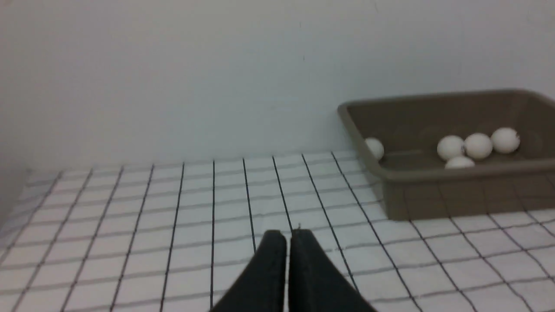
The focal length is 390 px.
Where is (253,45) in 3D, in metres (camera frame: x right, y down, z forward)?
(-0.035, -0.161, 0.543)

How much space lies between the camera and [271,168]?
627 millimetres

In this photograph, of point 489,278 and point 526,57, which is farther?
point 526,57

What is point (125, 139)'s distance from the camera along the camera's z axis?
0.60 meters

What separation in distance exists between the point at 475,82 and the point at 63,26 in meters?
0.59

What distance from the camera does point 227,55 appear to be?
54.8 centimetres

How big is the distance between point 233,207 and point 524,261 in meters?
0.35

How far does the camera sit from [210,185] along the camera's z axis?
1.938ft

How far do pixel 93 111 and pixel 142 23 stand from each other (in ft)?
0.51

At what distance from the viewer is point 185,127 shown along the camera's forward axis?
1.969ft

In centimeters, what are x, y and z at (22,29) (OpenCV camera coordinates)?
(-33.7, -17.3, 51.5)

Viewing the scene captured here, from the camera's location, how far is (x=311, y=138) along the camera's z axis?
626 mm

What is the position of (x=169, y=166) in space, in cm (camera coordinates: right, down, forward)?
(-18.0, 0.9, 64.1)

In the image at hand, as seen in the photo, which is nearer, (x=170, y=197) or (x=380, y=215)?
(x=380, y=215)

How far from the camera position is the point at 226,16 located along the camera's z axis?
0.52 metres

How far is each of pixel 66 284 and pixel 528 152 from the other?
25.53 inches

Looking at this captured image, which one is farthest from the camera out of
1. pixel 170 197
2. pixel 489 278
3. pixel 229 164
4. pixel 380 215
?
pixel 229 164

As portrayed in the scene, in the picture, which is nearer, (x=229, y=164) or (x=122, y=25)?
(x=122, y=25)

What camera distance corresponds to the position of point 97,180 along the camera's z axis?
617 mm

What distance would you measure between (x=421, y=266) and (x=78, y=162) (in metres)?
0.52

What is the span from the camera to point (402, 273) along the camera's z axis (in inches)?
16.28

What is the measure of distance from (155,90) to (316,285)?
535 millimetres

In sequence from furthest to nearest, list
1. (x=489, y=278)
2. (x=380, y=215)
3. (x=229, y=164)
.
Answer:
(x=229, y=164) → (x=380, y=215) → (x=489, y=278)
